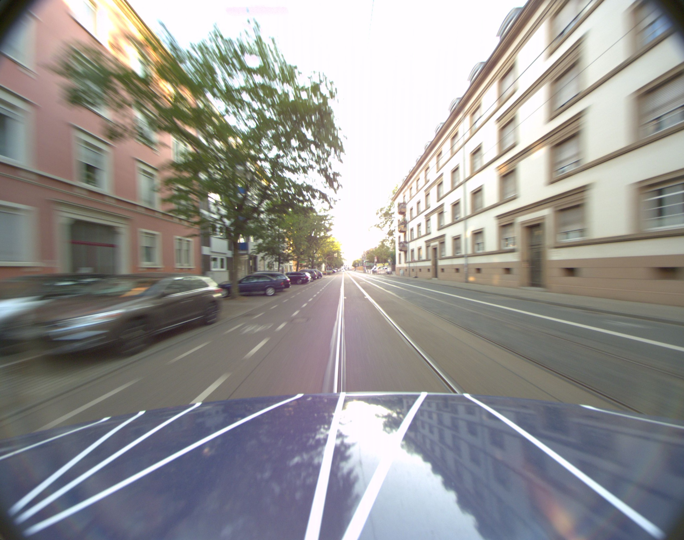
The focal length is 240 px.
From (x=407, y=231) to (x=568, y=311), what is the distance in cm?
3156

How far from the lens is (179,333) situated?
678 centimetres

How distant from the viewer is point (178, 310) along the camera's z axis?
5.92 metres

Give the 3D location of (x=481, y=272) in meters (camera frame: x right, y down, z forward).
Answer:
(10.75, 0.00, 18.71)

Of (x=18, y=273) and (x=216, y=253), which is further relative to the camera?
(x=216, y=253)

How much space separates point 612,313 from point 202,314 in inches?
504

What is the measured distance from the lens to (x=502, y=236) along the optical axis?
52.2ft

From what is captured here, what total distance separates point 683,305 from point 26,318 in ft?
53.2

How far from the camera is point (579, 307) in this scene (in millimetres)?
9011

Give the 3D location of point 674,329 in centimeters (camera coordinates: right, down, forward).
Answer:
(848, 145, 615)

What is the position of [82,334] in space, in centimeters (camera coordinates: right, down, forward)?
(-439, 104, 405)

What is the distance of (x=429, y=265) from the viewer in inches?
1161

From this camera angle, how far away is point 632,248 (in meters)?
8.62

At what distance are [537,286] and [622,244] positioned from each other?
15.6 feet

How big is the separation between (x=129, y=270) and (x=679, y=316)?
21156 mm

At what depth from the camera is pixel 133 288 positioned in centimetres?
539

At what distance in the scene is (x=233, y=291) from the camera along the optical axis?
1335 centimetres

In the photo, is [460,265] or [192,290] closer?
[192,290]

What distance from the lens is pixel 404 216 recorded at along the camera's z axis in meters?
41.0

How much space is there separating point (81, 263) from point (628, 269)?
23.4 meters

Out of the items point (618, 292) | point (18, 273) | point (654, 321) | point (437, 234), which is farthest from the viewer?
point (437, 234)

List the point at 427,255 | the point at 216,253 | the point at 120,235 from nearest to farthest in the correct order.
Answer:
the point at 120,235 → the point at 216,253 → the point at 427,255

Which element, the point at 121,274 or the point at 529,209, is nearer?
the point at 121,274
